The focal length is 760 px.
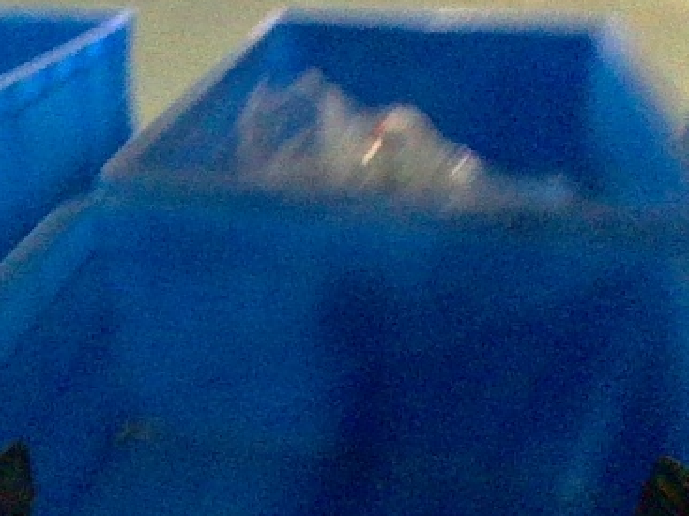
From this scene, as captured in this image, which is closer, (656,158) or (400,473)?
(400,473)

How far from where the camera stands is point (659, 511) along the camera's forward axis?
0.096 m

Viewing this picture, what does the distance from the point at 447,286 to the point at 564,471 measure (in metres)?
0.131

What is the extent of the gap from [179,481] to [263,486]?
5.0 centimetres

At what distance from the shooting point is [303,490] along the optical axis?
0.431m

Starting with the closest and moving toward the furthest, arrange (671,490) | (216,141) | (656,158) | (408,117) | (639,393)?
(671,490)
(639,393)
(656,158)
(216,141)
(408,117)

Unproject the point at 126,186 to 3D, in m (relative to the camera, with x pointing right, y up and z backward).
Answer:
(-0.123, 0.040, -0.423)

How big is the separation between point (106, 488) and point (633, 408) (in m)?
0.290

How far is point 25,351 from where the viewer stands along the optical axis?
1.116 feet

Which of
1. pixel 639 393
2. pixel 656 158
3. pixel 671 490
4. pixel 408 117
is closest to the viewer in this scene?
pixel 671 490

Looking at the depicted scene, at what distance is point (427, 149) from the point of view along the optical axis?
744 mm

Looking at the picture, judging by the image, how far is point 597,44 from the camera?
0.767m

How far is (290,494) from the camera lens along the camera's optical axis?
42.9 centimetres

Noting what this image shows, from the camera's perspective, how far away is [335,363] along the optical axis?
428mm

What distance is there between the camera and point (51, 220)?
0.387m

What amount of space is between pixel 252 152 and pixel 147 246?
9.96 inches

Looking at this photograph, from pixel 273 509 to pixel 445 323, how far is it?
0.469 ft

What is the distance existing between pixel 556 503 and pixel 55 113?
551 millimetres

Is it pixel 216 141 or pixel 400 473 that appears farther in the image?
pixel 216 141

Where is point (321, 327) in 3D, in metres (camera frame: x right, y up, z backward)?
(-0.013, -0.039, -0.418)

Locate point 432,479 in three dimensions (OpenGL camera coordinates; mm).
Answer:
(50, -129, -437)

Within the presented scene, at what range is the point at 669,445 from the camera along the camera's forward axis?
34.5 cm

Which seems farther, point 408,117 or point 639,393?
point 408,117
